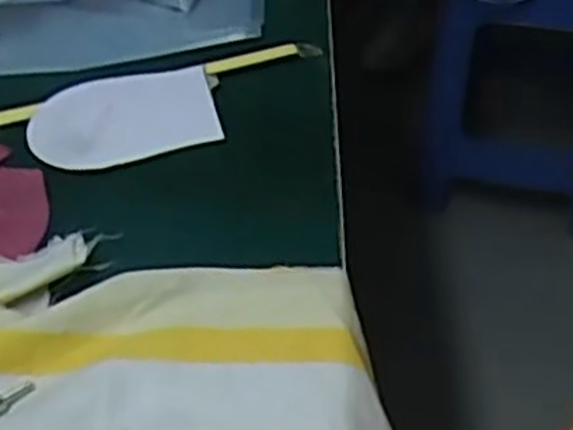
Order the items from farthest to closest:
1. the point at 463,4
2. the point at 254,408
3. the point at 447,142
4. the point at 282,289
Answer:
1. the point at 447,142
2. the point at 463,4
3. the point at 282,289
4. the point at 254,408

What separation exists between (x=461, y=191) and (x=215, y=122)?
3.740 ft

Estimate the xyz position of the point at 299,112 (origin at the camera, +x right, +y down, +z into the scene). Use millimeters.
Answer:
(7, -56, 481)

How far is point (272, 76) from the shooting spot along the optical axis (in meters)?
0.498

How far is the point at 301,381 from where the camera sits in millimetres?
337

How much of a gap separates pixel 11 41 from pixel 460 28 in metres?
0.949

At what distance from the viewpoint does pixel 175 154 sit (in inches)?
17.92

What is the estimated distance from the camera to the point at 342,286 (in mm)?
377

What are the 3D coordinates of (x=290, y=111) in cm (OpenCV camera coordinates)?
(0.2, -5.7, 48.1)

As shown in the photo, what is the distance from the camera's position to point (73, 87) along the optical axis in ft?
1.642

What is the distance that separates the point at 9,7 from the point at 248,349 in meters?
0.313

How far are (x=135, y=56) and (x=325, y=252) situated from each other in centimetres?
20.0

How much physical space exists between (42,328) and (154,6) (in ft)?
0.944

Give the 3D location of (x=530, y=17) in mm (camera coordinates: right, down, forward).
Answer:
(372, -302, 1313)

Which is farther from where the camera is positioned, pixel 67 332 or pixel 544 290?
pixel 544 290

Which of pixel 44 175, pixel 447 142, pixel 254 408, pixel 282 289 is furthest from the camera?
pixel 447 142

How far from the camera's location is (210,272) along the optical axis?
0.379m

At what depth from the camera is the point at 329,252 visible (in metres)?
0.393

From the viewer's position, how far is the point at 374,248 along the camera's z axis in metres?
1.607

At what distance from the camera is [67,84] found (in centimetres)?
50.9

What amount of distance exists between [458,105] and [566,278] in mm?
394

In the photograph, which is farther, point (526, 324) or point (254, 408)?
point (526, 324)
